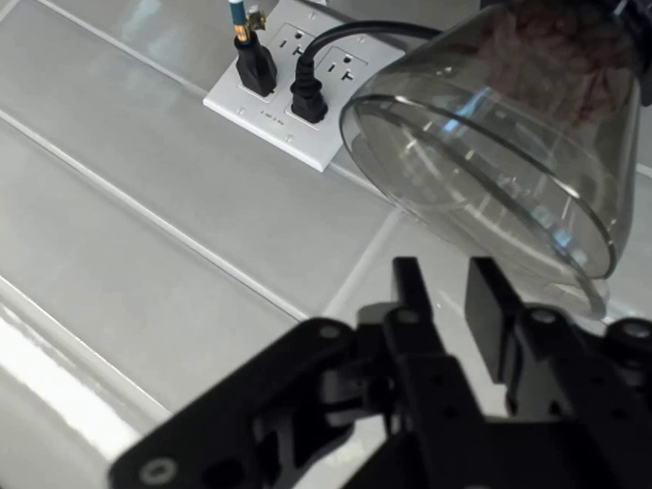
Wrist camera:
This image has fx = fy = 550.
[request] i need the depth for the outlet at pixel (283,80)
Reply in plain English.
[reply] About 41.6cm from the camera.
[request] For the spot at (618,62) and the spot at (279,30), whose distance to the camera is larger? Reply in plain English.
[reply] The spot at (279,30) is farther.
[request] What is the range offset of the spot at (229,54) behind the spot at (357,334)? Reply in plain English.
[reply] Approximately 31.4cm.
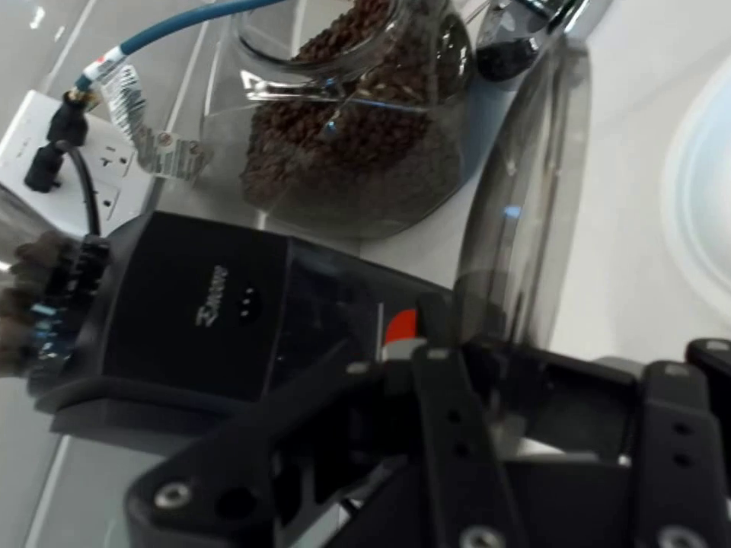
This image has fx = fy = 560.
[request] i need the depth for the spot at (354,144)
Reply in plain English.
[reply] About 39.3cm from the camera.
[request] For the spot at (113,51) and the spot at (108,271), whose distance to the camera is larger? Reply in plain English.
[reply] The spot at (113,51) is farther.
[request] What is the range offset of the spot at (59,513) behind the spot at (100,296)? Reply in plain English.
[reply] Approximately 10.0cm.
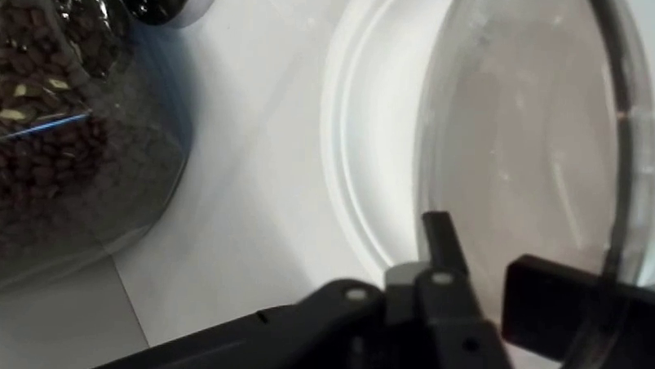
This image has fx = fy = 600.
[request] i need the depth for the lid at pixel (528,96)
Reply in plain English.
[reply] About 19.7cm from the camera.
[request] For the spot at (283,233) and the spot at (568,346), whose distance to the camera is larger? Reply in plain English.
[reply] The spot at (283,233) is farther.
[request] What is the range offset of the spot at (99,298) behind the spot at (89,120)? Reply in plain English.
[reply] Approximately 15.2cm.
